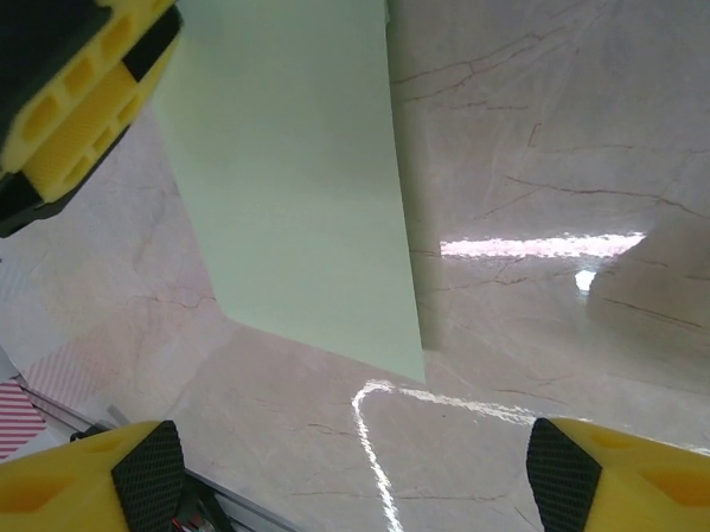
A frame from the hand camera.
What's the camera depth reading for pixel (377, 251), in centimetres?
12.9
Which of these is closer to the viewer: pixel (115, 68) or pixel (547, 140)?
pixel (547, 140)
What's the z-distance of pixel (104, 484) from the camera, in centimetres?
6.6
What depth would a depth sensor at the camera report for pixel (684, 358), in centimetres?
9.6
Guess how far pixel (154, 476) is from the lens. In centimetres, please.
8.1
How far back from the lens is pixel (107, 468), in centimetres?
6.9
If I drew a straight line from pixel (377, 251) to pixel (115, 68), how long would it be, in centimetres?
8.4
